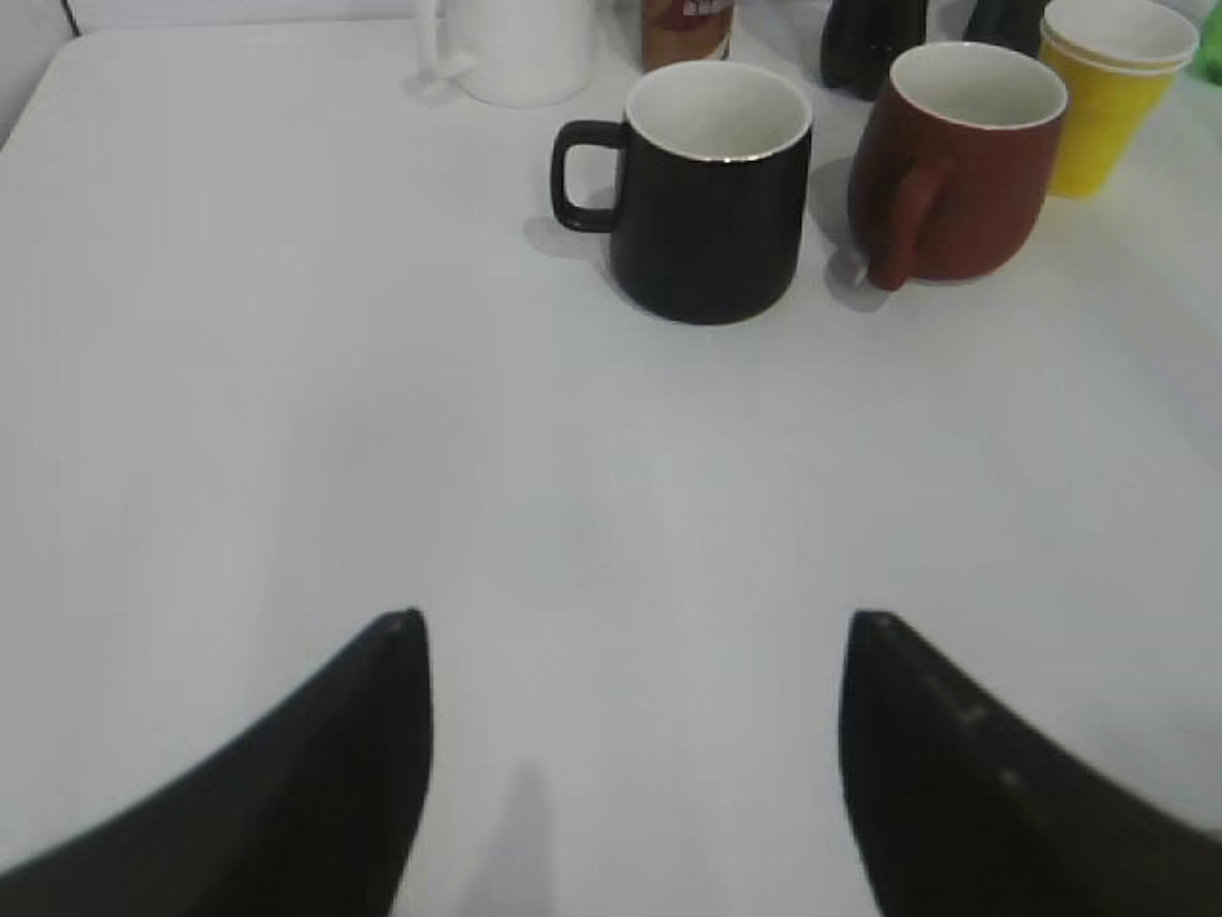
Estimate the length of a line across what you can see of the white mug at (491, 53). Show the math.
Physical span: about 10.3 cm
Edge pixels: (421, 53), (592, 53)
Apparent span = 592 - 421 = 171 px
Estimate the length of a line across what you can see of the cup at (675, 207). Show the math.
Physical span: about 11.5 cm
Edge pixels: (663, 316), (692, 61)
Apparent span = sqrt((692 - 663)^2 + (316 - 61)^2) = 257 px
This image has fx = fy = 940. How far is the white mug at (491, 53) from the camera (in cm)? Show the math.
Distance = focal length * physical span / apparent span = 940 * 10.3 / 171 = 56.6 cm
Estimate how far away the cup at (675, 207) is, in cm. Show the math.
Distance = focal length * physical span / apparent span = 940 * 11.5 / 257 = 42.1 cm
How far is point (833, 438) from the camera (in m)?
0.384
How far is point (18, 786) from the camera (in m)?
0.284
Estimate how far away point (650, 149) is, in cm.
38.4
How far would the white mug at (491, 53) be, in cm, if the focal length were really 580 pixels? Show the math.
Distance = focal length * physical span / apparent span = 580 * 10.3 / 171 = 34.9 cm
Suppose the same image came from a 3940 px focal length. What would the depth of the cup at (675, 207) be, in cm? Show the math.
Distance = focal length * physical span / apparent span = 3940 * 11.5 / 257 = 176.3 cm
